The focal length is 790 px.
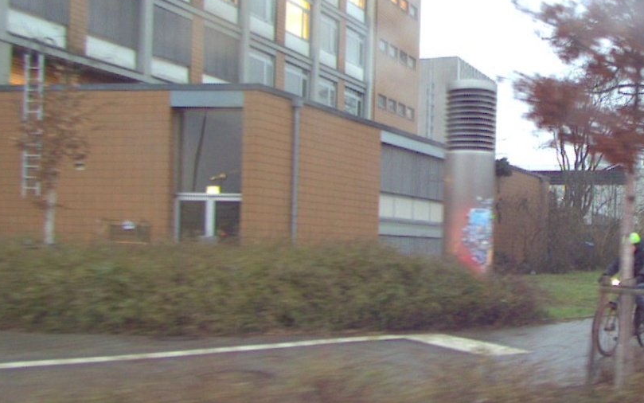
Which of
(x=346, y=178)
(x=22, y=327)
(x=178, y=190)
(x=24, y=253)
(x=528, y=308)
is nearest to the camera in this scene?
(x=22, y=327)

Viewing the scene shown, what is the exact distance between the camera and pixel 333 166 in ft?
75.0

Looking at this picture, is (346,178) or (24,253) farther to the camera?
(346,178)

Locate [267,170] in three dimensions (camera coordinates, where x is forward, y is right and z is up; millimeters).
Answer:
(20326, -1298, 742)

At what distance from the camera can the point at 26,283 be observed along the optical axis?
1254cm

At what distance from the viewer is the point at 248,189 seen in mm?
20019

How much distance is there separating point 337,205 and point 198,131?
4.30 m

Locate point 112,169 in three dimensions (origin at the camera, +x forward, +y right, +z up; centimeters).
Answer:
(2167, -539, 78)

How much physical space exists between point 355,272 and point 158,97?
33.7 feet

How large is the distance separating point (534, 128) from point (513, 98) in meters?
0.71

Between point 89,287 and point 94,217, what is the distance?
9979mm

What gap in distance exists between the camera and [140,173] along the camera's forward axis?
21.3 metres

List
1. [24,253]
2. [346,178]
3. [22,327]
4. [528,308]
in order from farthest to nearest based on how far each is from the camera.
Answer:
1. [346,178]
2. [528,308]
3. [24,253]
4. [22,327]

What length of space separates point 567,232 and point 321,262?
24285mm

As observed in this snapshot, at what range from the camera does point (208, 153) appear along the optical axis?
2259 cm

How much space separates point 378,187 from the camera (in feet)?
82.3

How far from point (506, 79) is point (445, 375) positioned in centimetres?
268

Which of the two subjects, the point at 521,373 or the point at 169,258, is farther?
the point at 169,258

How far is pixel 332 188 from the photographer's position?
74.9 feet

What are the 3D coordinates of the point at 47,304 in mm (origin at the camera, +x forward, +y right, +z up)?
(12200, -3992, -1477)

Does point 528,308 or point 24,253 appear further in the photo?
point 528,308

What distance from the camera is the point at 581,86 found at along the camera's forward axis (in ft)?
23.0

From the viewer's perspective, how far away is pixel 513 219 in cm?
3592
